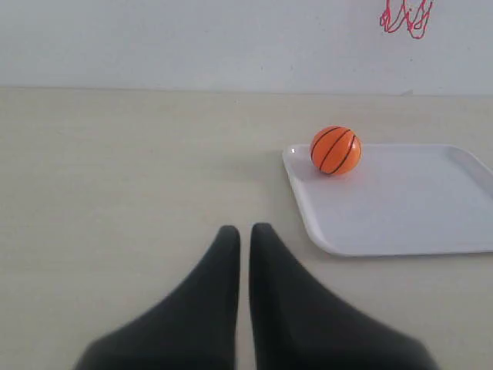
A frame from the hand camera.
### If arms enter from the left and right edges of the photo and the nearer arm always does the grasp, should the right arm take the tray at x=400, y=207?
Yes.

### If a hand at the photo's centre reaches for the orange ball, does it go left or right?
Right.

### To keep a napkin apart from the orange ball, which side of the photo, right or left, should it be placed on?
Left.

